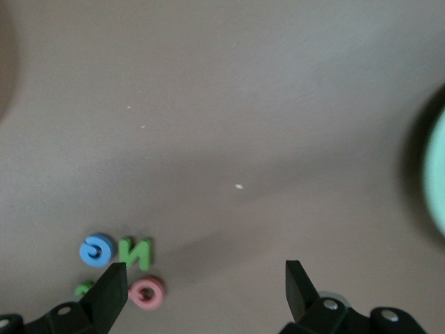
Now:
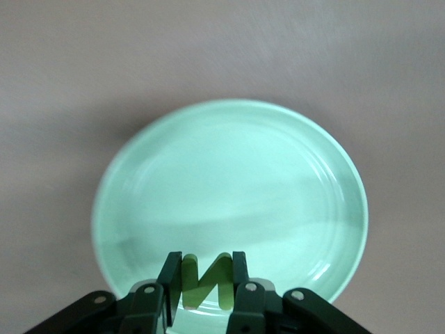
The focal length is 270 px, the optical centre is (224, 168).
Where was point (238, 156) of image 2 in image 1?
out of view
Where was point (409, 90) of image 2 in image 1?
out of view
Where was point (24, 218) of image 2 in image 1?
[343, 184]
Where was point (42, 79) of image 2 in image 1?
[362, 68]
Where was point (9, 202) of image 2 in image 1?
[332, 172]
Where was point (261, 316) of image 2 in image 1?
on the gripper
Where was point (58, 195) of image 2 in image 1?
[370, 159]
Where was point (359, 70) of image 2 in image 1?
out of view
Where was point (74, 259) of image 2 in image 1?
[381, 215]
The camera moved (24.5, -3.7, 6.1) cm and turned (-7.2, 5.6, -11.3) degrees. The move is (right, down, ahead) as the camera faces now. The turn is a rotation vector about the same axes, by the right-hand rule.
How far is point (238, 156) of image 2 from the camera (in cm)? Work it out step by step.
In image 1: out of view, so can't triangulate
Estimated depth ≈ 19.9 cm
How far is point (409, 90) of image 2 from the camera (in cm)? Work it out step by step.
In image 1: out of view, so can't triangulate
Estimated depth ≈ 19.5 cm
